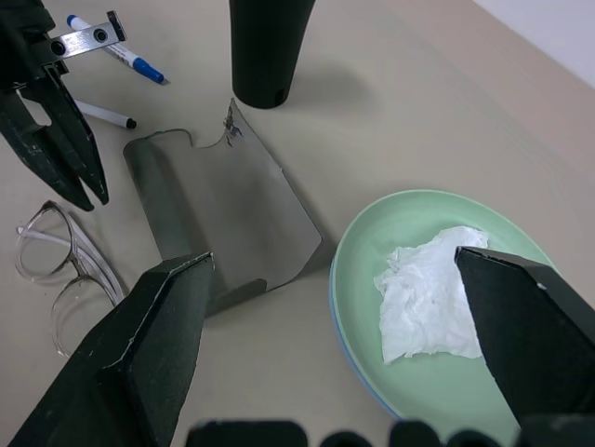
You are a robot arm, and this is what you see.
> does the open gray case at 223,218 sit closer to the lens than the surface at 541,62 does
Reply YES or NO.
YES.
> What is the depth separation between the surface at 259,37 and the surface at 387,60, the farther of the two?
About 156 mm.
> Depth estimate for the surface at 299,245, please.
About 285 mm.
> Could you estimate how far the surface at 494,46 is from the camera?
About 542 mm.
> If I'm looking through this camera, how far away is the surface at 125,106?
About 345 mm.
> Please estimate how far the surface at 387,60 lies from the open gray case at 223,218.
About 323 mm.
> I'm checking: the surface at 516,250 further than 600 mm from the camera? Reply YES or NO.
NO.
